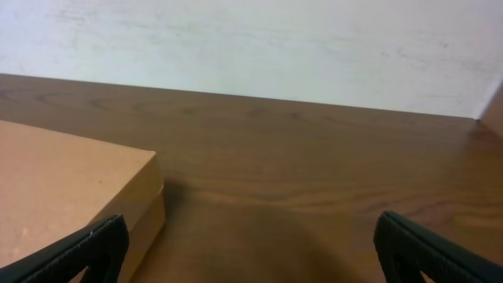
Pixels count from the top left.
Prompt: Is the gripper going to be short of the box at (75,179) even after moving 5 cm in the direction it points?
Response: Yep.

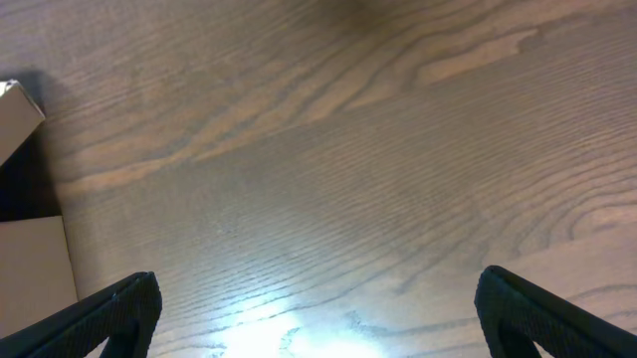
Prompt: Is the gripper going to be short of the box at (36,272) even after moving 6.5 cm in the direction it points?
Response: Yep.

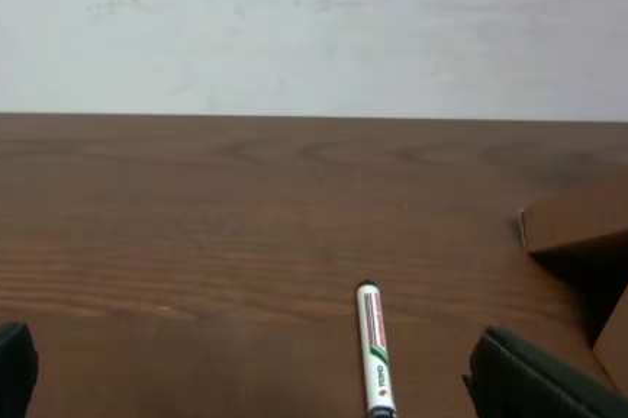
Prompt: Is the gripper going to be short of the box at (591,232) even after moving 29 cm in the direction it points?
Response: Nope.

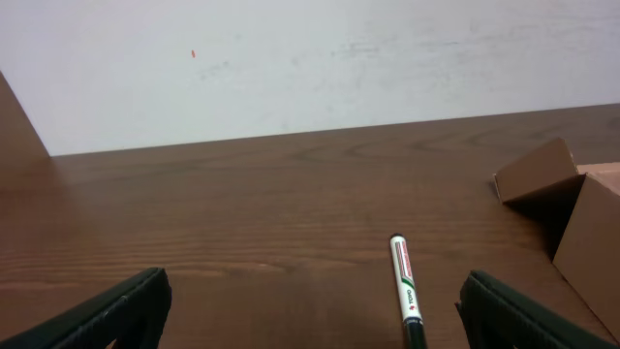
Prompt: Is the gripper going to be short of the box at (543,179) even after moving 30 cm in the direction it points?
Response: Nope.

